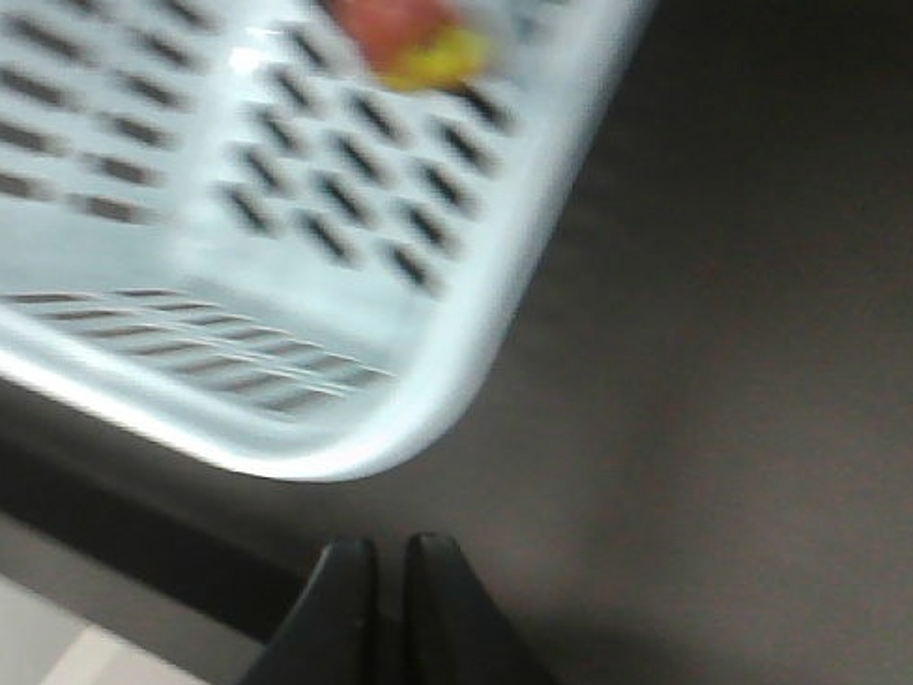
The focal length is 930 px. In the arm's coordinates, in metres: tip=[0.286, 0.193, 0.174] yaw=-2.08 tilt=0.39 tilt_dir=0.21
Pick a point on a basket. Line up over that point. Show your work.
Basket: at (133, 188)
Where the gripper would land: (546, 407)
Offset right in the picture ≈ -0.167 m
Offset up in the picture ≈ 0.083 m
Picture right, in the arm's axes = (cos(yaw), sin(yaw)) = (cos(-2.08), sin(-2.08)) = (-0.487, -0.873)
Picture up, in the arm's axes = (-sin(yaw), cos(yaw)) = (0.873, -0.487)
Move = offset right × picture right + offset up × picture up = -0.167 × (-0.487, -0.873) + 0.083 × (0.873, -0.487) = (0.154, 0.105) m
Goal = tip + move = (0.286, 0.193) + (0.154, 0.105) = (0.440, 0.298) m
Length of the move = √(0.154² + 0.105²) = 0.186 m
Lined up before moving (within 0.02 m)? 0.186 ≥ 0.02, so no
